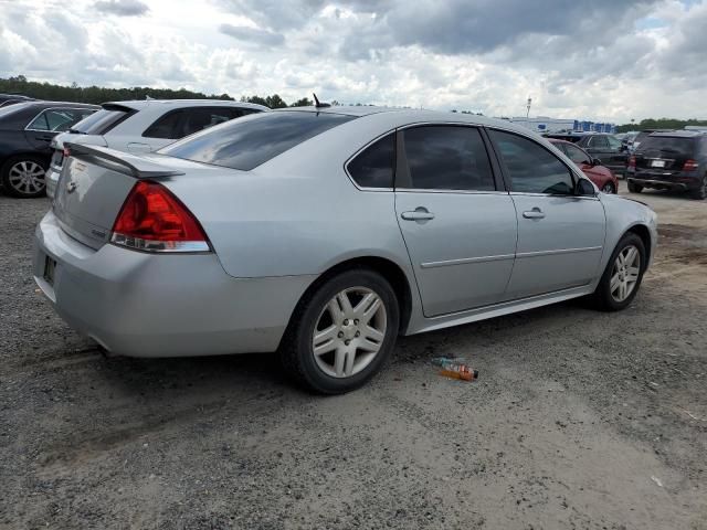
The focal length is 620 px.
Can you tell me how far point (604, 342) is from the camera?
181 inches

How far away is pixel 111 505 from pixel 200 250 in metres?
1.10

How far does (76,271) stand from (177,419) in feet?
2.87

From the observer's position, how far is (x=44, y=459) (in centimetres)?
269

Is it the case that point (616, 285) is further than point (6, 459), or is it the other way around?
point (616, 285)

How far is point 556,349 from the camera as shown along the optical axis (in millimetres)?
4406

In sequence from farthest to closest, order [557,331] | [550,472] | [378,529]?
[557,331] → [550,472] → [378,529]

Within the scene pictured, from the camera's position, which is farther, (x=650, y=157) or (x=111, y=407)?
(x=650, y=157)

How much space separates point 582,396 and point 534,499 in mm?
1180

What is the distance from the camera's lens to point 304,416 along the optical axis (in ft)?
10.6

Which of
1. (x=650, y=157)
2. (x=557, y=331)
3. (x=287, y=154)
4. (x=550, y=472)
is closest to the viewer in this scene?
(x=550, y=472)

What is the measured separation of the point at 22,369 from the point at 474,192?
290 centimetres

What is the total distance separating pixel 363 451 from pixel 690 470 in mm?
1526

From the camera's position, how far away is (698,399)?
146 inches

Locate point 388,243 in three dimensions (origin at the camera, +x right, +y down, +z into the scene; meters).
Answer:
(0.19, -0.12, 3.42)

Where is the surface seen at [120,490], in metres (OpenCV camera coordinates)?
(-0.94, 0.91, 2.51)

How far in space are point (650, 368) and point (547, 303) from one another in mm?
855

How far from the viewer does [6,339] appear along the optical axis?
399cm

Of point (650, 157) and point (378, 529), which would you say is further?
point (650, 157)

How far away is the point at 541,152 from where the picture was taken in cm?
466

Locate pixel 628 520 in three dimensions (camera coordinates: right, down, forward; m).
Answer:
(1.11, 1.03, 2.53)

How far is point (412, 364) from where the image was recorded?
4.01m

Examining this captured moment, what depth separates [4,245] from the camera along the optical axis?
22.1 feet
